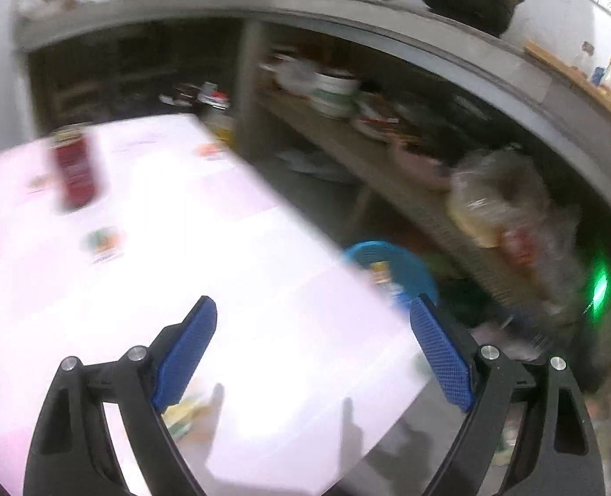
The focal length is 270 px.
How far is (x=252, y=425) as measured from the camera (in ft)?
0.52

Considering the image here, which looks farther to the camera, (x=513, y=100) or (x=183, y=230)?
(x=513, y=100)

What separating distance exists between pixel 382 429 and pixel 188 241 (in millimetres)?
246

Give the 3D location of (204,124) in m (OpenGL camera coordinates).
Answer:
(-0.427, 0.505, -0.986)

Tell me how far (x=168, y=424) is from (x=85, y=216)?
0.821 ft

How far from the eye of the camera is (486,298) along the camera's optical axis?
72.9 cm

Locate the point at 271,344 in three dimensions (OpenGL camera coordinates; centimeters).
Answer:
(-2.7, -7.8, -20.6)

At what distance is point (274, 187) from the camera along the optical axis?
111.6cm

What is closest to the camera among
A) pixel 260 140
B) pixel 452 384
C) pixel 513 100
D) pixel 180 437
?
pixel 452 384

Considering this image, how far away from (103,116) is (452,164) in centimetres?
161.0

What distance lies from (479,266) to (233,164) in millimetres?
554

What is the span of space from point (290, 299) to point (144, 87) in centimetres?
144.9

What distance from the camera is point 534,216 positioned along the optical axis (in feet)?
1.21

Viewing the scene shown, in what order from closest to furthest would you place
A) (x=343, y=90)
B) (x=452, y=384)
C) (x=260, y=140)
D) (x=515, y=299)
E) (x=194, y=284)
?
1. (x=452, y=384)
2. (x=194, y=284)
3. (x=515, y=299)
4. (x=343, y=90)
5. (x=260, y=140)

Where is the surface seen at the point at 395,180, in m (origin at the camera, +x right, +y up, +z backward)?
(0.231, 0.170, -0.648)

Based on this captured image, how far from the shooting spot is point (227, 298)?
22.6 cm

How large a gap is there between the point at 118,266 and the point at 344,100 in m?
0.82

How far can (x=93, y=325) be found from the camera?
0.565 ft

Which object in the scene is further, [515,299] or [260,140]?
[260,140]

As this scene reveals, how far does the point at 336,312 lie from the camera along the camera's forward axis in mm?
238

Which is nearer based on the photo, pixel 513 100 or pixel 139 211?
pixel 139 211

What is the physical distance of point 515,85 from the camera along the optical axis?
266mm

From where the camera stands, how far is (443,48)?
12.97 inches
